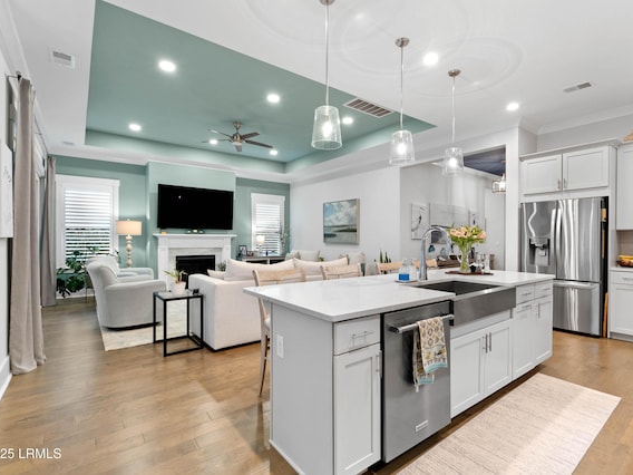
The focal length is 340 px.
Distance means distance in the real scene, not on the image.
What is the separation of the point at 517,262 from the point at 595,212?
3.84ft

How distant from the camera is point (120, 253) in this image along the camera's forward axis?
24.6 ft

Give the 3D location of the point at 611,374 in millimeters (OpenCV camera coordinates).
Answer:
(2823, 1306, 3082)

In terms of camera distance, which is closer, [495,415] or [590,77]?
[495,415]

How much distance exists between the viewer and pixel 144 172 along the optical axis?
7.89 m

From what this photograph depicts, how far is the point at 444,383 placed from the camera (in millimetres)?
2044

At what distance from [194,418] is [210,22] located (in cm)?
303

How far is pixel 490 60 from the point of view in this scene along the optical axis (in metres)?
3.30

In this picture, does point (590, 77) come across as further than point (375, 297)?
Yes

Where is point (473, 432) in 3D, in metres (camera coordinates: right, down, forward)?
(1.04, 1.29, 2.18)

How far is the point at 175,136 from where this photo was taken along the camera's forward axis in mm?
7157

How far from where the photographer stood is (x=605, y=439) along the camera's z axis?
6.83 ft

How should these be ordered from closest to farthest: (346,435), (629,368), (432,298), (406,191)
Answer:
(346,435)
(432,298)
(629,368)
(406,191)

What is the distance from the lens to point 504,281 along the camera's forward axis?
2.79m

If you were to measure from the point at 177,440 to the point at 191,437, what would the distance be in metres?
0.08

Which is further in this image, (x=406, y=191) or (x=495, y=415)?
(x=406, y=191)

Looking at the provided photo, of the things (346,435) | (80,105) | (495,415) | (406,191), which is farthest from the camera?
(406,191)

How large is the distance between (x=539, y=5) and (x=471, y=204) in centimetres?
635

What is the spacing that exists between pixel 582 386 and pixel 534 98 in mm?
3382

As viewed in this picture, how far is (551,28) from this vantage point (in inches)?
109

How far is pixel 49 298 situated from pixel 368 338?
6.77 meters

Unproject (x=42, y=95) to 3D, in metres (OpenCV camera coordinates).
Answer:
(-3.40, -1.77, 4.35)

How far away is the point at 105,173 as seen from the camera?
292 inches
